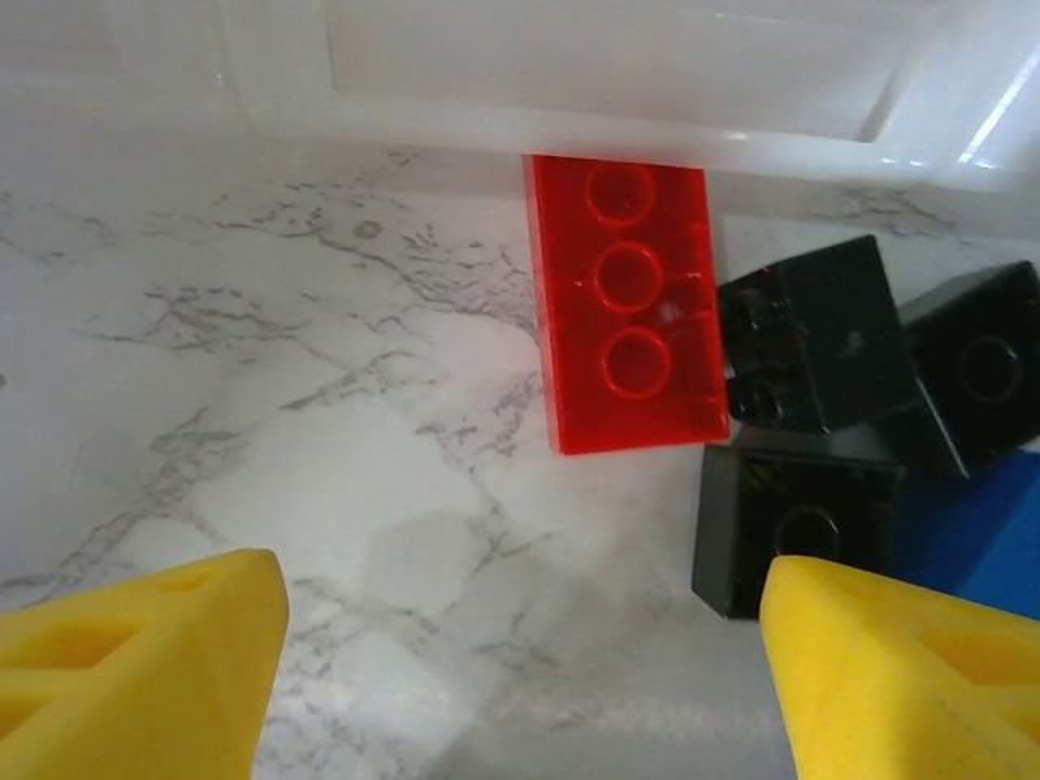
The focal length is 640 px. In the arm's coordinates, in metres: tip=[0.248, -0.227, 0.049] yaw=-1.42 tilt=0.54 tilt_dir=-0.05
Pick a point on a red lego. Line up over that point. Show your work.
Red lego: at (619, 228)
Spot straight below the gripper: (502, 528)
Error right in the image ~ 0.019 m
Error up in the image ~ 0.060 m
Image right, in the arm's axes = (cos(yaw), sin(yaw)) = (cos(-1.42), sin(-1.42)) = (0.150, -0.989)
Image up, in the arm's axes = (-sin(yaw), cos(yaw)) = (0.989, 0.150)
Move = error right * image right + error up * image up = 0.019 * (0.150, -0.989) + 0.060 * (0.989, 0.150) = (0.062, -0.010) m
Goal = tip + move = (0.248, -0.227) + (0.062, -0.010) = (0.310, -0.237) m
Distance to move = sqrt(0.062**2 + (-0.010)**2) = 0.063 m
Lined up before the move (within 0.02 m)? 0.063 >= 0.02, so no
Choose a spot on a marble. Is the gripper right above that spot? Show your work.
Marble: at (272, 356)
Spot straight below the gripper: (502, 528)
Error right in the image ~ -0.049 m
Error up in the image ~ 0.036 m
Image right, in the arm's axes = (cos(yaw), sin(yaw)) = (cos(-1.42), sin(-1.42)) = (0.150, -0.989)
Image up, in the arm's axes = (-sin(yaw), cos(yaw)) = (0.989, 0.150)
Move = error right * image right + error up * image up = -0.049 * (0.150, -0.989) + 0.036 * (0.989, 0.150) = (0.028, 0.054) m
Goal = tip + move = (0.248, -0.227) + (0.028, 0.054) = (0.276, -0.173) m
Distance to move = sqrt(0.028**2 + 0.054**2) = 0.061 m
Lined up (within 0.02 m)? 0.061 >= 0.02, so no
